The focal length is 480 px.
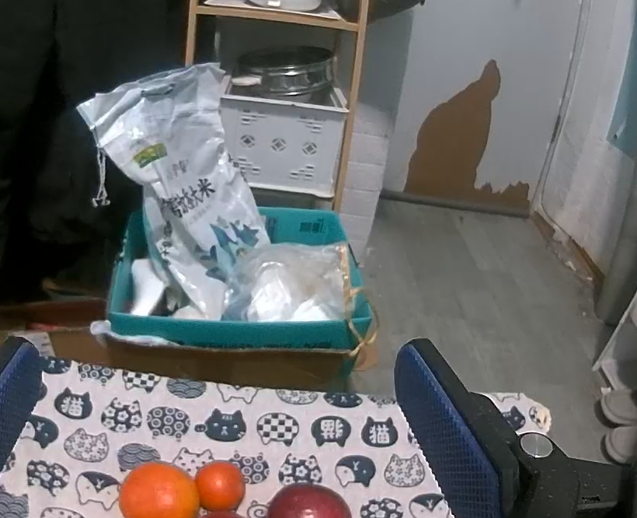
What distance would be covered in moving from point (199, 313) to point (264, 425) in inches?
9.06

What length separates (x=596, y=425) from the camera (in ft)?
3.277

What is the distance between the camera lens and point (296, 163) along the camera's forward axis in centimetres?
81.9

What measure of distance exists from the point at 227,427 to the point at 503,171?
1.643m

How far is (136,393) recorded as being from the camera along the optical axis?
0.439m

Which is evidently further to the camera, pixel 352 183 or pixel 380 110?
pixel 352 183

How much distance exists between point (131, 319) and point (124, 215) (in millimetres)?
213

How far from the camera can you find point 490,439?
0.083 m

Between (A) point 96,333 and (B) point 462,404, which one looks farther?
(A) point 96,333

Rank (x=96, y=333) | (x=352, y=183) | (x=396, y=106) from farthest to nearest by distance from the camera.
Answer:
(x=352, y=183) > (x=396, y=106) > (x=96, y=333)

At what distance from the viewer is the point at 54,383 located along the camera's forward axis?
41.7 cm

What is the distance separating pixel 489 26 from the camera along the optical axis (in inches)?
57.14

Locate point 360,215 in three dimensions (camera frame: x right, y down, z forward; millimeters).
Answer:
(115, -116, 1287)

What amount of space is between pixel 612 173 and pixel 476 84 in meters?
0.594

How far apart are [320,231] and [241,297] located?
9.41 inches

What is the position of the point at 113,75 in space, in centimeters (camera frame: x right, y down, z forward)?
(-28.2, -25.9, 59.4)

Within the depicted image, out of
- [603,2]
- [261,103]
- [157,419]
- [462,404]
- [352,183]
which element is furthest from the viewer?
[603,2]

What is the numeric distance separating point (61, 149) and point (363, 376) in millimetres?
770

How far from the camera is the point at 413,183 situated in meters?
1.779

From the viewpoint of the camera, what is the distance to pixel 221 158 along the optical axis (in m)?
0.704

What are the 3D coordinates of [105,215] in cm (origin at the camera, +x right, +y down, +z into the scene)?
(-31.8, -6.4, 66.7)

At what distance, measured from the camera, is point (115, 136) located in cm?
54.1

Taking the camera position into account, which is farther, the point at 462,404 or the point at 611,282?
the point at 611,282
